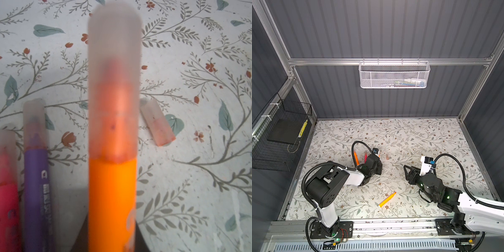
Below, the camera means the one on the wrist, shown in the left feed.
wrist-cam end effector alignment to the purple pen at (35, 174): Left by 4.7 centimetres, then up by 2.0 centimetres.
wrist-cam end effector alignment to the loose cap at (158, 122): Right by 4.4 centimetres, then up by 3.6 centimetres.
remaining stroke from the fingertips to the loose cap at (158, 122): 4.9 centimetres.
